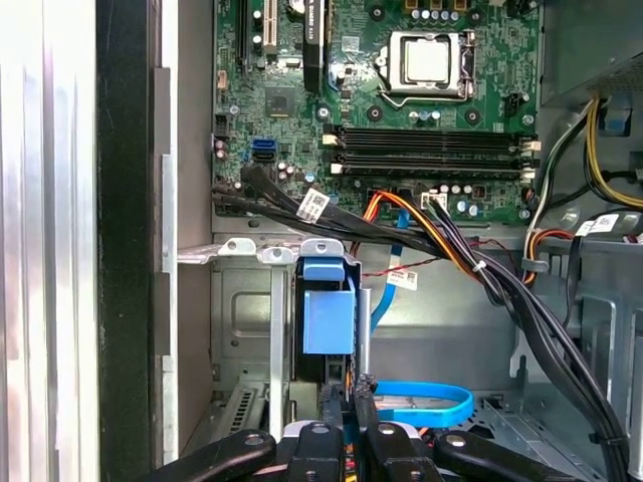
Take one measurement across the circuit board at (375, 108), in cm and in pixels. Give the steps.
Actual size ≈ 24.2 cm
Edges: (215, 103), (535, 113)
Size in the image = √((535 − 215)² + (113 − 103)²) = 320 px
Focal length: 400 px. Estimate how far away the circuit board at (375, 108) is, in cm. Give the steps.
Distance from the camera = focal length × actual size ÷ size in the image = 400 × 24.2 ÷ 320 = 30.2 cm
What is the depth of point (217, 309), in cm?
31.5
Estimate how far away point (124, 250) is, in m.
0.142
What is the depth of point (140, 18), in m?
0.139
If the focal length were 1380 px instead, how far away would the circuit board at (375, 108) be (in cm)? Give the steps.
Distance from the camera = focal length × actual size ÷ size in the image = 1380 × 24.2 ÷ 320 = 104.4 cm
